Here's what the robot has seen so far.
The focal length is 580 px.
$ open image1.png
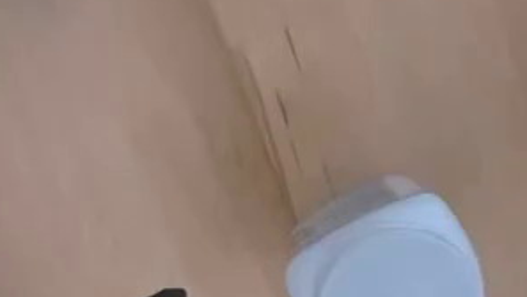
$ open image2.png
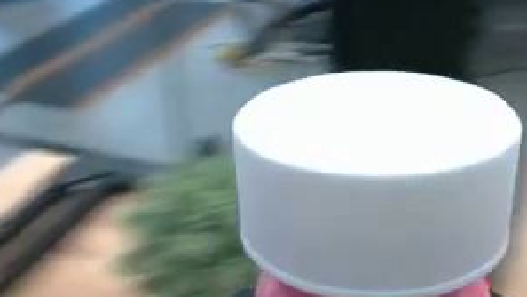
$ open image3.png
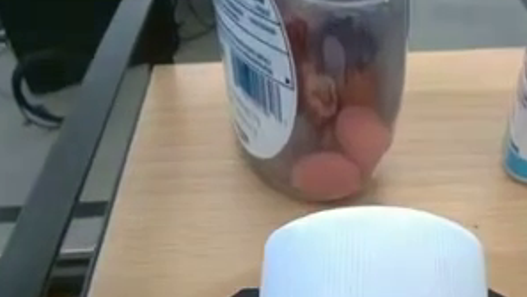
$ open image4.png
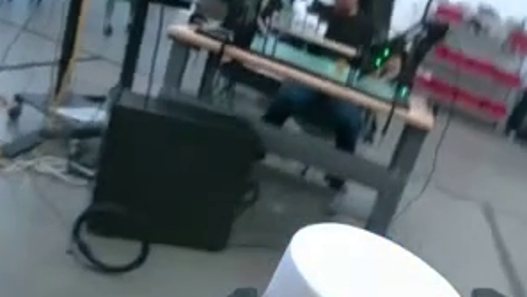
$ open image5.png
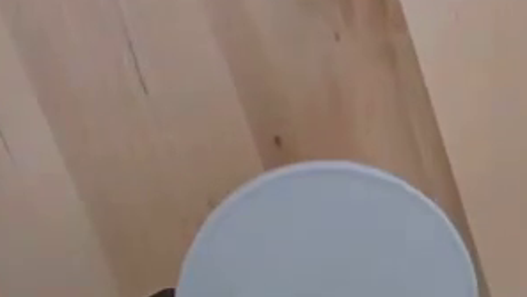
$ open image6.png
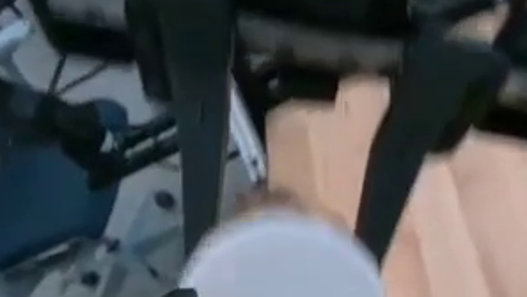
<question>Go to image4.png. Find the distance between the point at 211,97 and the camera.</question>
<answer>2.968 metres.</answer>
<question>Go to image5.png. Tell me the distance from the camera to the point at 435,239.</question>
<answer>0.079 metres.</answer>
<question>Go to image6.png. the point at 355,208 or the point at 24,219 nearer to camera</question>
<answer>The point at 355,208.</answer>
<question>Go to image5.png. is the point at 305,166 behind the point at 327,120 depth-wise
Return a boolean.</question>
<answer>False</answer>
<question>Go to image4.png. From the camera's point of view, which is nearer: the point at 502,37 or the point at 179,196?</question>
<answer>The point at 179,196.</answer>
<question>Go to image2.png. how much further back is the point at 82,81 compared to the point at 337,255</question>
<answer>3.037 metres.</answer>
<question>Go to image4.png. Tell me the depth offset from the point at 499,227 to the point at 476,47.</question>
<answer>0.988 metres.</answer>
